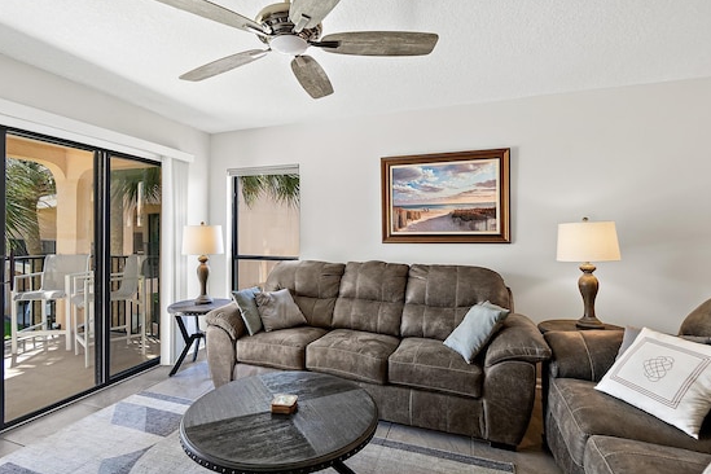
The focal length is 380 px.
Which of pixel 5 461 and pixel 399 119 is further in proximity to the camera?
pixel 399 119

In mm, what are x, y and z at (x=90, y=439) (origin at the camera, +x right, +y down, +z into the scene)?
(-1662, 1268, 2314)

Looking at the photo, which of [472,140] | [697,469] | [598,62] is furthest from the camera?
[472,140]

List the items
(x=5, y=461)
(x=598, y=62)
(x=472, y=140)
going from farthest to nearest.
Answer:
(x=472, y=140), (x=598, y=62), (x=5, y=461)

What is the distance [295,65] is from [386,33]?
56cm

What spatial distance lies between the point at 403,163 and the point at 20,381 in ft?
11.5

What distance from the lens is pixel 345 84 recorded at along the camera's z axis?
3007 millimetres

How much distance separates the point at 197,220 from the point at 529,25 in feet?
11.8

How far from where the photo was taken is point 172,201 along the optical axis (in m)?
3.77

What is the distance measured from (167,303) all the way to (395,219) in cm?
243

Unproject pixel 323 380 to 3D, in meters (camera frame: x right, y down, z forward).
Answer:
(-0.18, 0.80, 2.11)

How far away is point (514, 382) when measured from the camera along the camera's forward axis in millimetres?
2219

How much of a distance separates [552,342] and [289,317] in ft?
6.40

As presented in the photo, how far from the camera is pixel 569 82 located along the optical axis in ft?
9.77

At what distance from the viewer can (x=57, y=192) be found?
9.48 feet

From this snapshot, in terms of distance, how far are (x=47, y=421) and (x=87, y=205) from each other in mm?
1642

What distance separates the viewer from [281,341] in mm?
2825

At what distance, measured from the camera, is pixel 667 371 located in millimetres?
1756

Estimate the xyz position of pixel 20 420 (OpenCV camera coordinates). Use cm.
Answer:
(-230, 126, 253)

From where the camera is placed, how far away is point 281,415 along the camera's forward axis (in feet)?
5.59

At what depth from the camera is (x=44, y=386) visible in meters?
2.82

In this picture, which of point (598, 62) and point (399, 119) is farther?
point (399, 119)

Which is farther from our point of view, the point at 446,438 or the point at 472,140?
the point at 472,140
